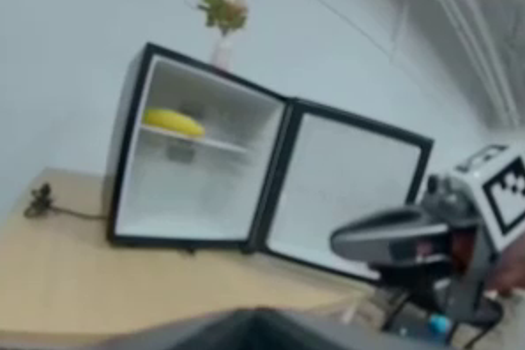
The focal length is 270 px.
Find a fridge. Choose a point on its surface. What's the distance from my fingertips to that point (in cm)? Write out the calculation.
Where the fingertips would meet: pixel (268, 299), depth ≈ 11.0 cm
Fridge: pixel (276, 172), depth ≈ 71.6 cm
Ahead = object depth - fingertip depth = 71.6 - 11.0 = 60.6 cm
Right of the fingertips ≈ 6.4 cm
Down from the fingertips ≈ -6.6 cm
Distance = sqrt(ahead^2 + right^2 + down^2) = sqrt(60.6^2 + 6.4^2 + (-6.6)^2) = 61.3 cm
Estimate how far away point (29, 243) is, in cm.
48.8
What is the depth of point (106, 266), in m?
0.52
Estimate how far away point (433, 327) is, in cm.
116.0
